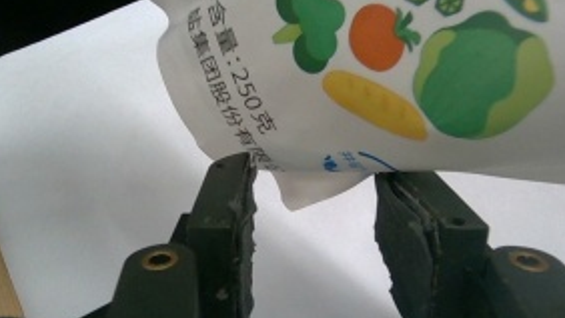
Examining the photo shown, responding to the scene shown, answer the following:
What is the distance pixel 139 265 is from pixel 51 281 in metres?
0.154

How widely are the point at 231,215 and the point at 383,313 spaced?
10.4 cm

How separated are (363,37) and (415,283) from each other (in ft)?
0.147

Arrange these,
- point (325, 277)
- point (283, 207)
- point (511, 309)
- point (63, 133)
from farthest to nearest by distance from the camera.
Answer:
1. point (63, 133)
2. point (283, 207)
3. point (325, 277)
4. point (511, 309)

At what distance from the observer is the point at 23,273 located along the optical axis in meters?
0.198

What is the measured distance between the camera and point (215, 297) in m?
0.077

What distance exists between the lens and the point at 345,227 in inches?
7.49

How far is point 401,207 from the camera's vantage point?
3.33 inches

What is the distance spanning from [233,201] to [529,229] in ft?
0.477

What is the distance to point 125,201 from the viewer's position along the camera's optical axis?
0.728 feet

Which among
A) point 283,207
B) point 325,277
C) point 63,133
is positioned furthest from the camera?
point 63,133

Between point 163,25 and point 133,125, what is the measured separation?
0.136 m

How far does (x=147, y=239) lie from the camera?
20.2 cm

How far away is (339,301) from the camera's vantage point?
0.165 meters

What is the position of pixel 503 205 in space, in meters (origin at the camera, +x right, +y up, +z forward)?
(0.095, -0.020, 0.187)

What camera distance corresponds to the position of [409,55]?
0.065 m

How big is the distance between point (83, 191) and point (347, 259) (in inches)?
5.75

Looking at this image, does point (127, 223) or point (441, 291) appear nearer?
point (441, 291)

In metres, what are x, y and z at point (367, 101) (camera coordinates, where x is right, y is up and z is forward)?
(0.014, 0.010, 0.073)

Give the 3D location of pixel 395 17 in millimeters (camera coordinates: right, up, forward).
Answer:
(17, 21, 64)

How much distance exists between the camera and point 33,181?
246 millimetres

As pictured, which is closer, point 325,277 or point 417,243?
point 417,243

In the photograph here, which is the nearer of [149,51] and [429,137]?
[429,137]
